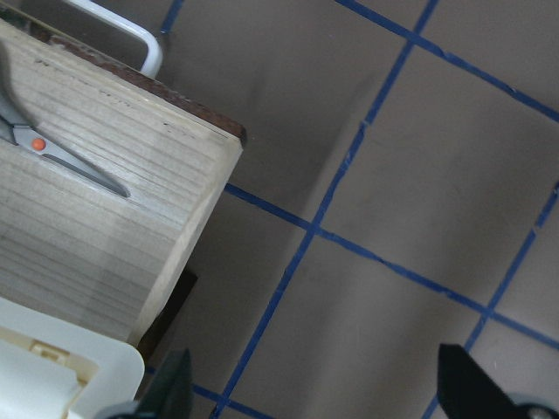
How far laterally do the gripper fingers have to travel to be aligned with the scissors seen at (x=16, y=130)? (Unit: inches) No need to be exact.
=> Left by 9 in.
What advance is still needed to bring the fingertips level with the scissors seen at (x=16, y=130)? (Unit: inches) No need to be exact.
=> 7 in.
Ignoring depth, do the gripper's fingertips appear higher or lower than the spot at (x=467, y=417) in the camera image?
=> Higher.
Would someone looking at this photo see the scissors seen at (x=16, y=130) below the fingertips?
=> No.
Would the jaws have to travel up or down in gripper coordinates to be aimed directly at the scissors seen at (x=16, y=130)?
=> Up.
